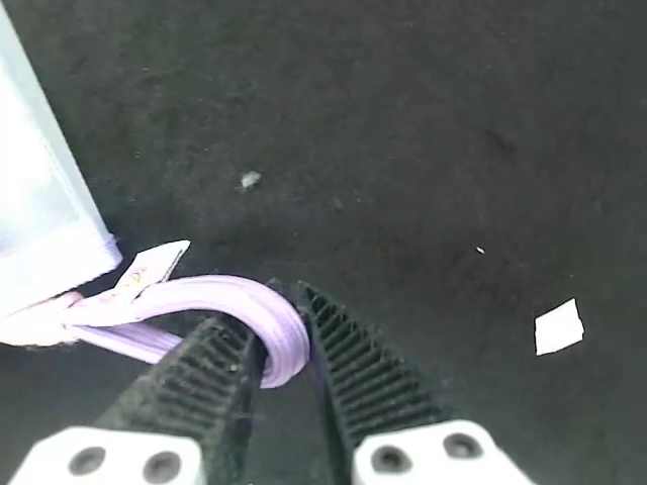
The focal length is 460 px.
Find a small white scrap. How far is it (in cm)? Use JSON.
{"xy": [559, 325], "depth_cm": 22.0}
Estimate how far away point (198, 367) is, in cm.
9.9
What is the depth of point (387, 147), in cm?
19.0
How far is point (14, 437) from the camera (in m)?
0.201
